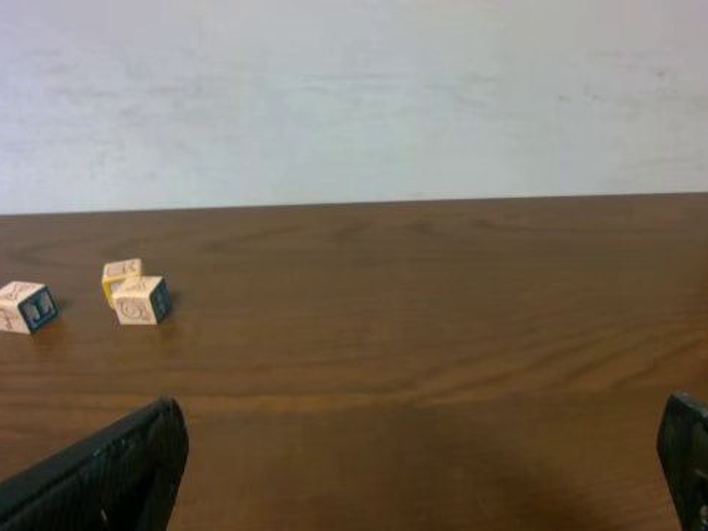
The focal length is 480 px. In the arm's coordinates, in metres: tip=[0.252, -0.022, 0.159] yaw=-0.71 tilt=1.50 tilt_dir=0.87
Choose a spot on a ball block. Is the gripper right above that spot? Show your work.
Ball block: at (124, 270)
Where the gripper would land: below the image
Error right in the image ≈ -0.253 m
Error up in the image ≈ 0.286 m
Image right, in the arm's axes = (cos(yaw), sin(yaw)) = (cos(-0.71), sin(-0.71)) = (0.758, -0.652)
Image up, in the arm's axes = (-sin(yaw), cos(yaw)) = (0.652, 0.758)
Move = error right * image right + error up * image up = -0.253 * (0.758, -0.652) + 0.286 * (0.652, 0.758) = (-0.005, 0.382) m
Goal = tip + move = (0.252, -0.022) + (-0.005, 0.382) = (0.247, 0.360) m
Distance to move = sqrt((-0.005)^2 + 0.382^2) = 0.382 m
Lined up (within 0.02 m)? 0.382 >= 0.02, so no
